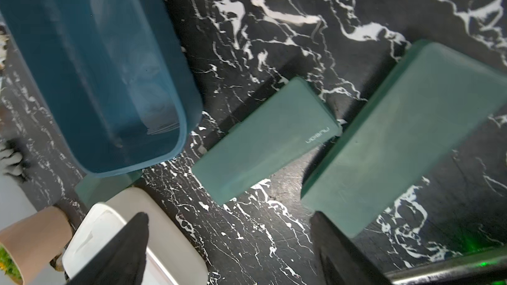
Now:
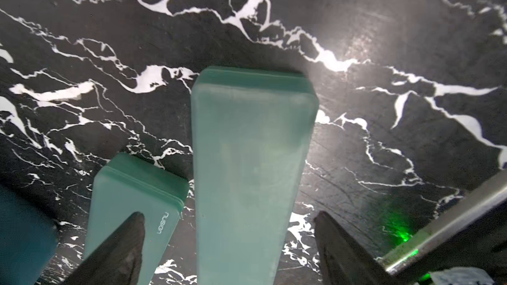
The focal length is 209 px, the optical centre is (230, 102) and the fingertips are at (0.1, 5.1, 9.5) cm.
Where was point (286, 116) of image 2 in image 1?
[484, 91]
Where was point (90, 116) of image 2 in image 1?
[297, 41]
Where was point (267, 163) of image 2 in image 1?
[436, 124]
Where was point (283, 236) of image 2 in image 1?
[401, 191]
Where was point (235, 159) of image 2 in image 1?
[413, 111]
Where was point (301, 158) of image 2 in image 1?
[465, 133]
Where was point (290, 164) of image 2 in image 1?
[452, 134]
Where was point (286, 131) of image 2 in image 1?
[476, 101]
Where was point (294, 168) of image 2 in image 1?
[452, 138]
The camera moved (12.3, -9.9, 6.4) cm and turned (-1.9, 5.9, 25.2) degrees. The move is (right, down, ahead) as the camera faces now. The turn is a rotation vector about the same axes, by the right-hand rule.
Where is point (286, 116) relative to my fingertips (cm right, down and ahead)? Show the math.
Same point in image 1: (484, 91)
Lens distortion: small
With the camera's turn undone = (484, 91) rotated by (1.9, -5.9, -25.2) degrees = (413, -7)
Parallax in x = 413 - 286 = 127 px
Pixels from centre = 413 - 230 = 183 px
Depth = (focal length * move right - pixels from centre * move ahead) / parallax = (209 * 12.3 - 183 * 6.4) / 127 = (2570.7 - 1171.2) / 127 = 1399.5 / 127 = 11.0 cm
Right of the camera = (x - centre x) * depth / focal length = (286 - 230) * 11.0 / 209 = 2.9 cm
Down from the camera = (y - centre y) * depth / focal length = (116 - 102) * 11.0 / 209 = 0.7 cm
From the fingertips = (right, down, depth) - fingertips = (2.9, 0.7, 11.0) - (0.1, 5.1, 9.5) = (2.8, -4.4, 1.5) cm
Would the fingertips close on that exact spot? no
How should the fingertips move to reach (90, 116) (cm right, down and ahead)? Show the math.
Same point in image 1: (297, 41)
Lens distortion: small
With the camera's turn undone = (297, 41) rotated by (1.9, -5.9, -25.2) degrees = (242, 17)
Parallax in x = 242 - 90 = 152 px
Pixels from centre = 242 - 230 = 12 px
Depth = (focal length * move right - pixels from centre * move ahead) / parallax = (209 * 12.3 - 12 * 6.4) / 152 = (2570.7 - 76.8) / 152 = 2493.9 / 152 = 16.4 cm
Right of the camera = (x - centre x) * depth / focal length = (90 - 230) * 16.4 / 209 = -11.0 cm
Down from the camera = (y - centre y) * depth / focal length = (116 - 102) * 16.4 / 209 = 1.1 cm
From the fingertips = (right, down, depth) - fingertips = (-11.0, 1.1, 16.4) - (0.1, 5.1, 9.5) = (-11.1, -4.0, 6.9) cm
Would the fingertips close on that exact spot? no
